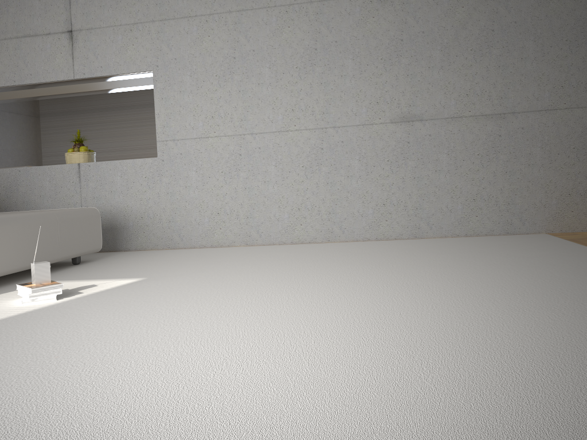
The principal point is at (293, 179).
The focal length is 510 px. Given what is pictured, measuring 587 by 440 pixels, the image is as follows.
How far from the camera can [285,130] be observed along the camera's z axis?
17.4 feet

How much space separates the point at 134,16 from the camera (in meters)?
5.59

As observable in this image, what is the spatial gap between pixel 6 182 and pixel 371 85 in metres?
4.29

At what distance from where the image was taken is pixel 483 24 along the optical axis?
4.98m

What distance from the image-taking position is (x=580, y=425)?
47.2 inches

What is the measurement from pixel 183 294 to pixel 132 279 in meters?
0.83

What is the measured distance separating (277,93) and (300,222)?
4.50 ft

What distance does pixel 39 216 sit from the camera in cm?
413

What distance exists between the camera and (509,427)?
3.97 feet

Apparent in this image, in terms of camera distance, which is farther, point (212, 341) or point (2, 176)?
point (2, 176)

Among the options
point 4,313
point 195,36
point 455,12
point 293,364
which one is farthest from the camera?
point 195,36

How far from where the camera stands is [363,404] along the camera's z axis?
1388 millimetres

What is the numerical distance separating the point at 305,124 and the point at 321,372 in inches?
151

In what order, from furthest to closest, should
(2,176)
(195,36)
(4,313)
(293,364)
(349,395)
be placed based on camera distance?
(2,176)
(195,36)
(4,313)
(293,364)
(349,395)

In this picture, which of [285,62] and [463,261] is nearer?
[463,261]

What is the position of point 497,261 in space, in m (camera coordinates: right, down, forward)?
(1.41, 0.57, 3.50)

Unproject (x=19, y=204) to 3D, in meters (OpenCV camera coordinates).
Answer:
(-3.15, 0.29, 5.82)

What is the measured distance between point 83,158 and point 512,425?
225 inches

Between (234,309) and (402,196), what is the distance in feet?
9.64

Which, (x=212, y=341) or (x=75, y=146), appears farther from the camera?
(x=75, y=146)

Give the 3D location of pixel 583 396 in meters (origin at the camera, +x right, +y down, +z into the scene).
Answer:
(0.77, 0.58, 1.35)

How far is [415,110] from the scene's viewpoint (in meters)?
5.09

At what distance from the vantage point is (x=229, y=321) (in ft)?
7.69
